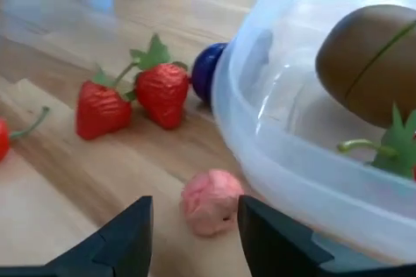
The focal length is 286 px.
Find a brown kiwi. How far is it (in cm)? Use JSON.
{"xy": [377, 62], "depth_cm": 12.0}
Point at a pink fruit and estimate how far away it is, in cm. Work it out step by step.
Position in the image: (211, 201)
Opposite edges: (211, 169), (211, 235)
Span in pixels = 235 - 169 = 66 px
Physical span: about 2.8 cm
Distance from the camera = focal length * physical span / span in pixels = 286 * 2.8 / 66 = 12.1 cm
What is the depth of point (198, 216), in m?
0.12
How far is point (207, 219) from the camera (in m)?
0.12
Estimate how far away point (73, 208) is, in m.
0.14
